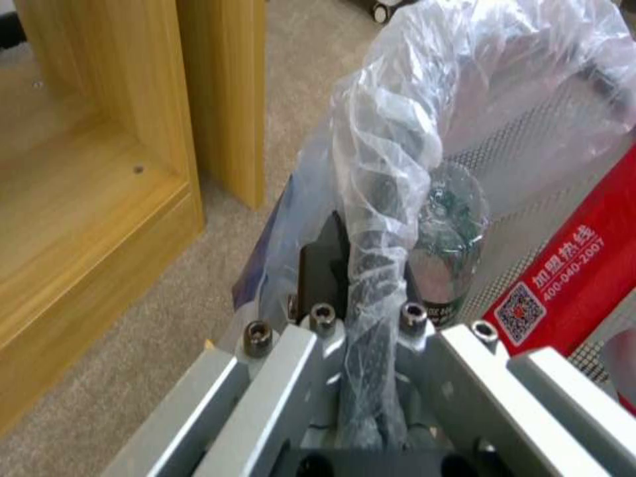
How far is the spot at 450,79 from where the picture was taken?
4.7 inches.
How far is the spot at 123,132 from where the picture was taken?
19.9 inches.
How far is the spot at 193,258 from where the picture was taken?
20.6 inches.
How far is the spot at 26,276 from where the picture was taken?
14.4 inches.
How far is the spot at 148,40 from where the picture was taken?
14.9 inches.
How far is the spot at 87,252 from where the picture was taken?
15.5 inches.
